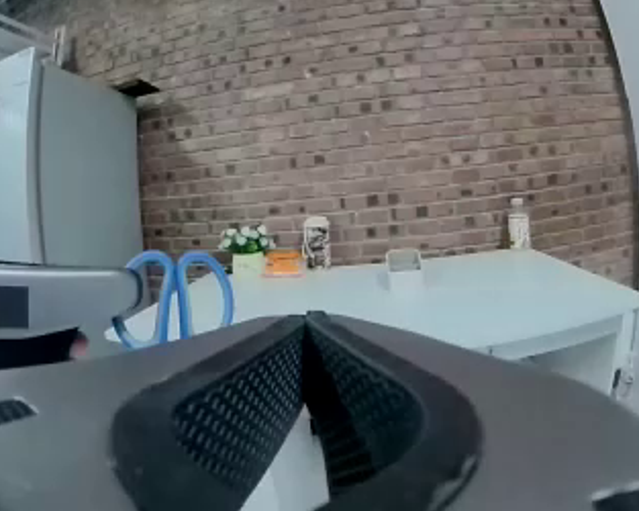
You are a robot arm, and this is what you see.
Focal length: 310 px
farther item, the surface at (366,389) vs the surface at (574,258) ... the surface at (574,258)
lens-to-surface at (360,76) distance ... 100.2 cm
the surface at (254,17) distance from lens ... 98.3 cm
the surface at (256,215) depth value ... 118.6 cm
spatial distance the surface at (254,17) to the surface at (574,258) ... 164.2 cm
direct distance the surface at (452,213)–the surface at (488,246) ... 19.2 cm
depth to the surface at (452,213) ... 108.8 cm
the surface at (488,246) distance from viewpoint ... 110.0 cm
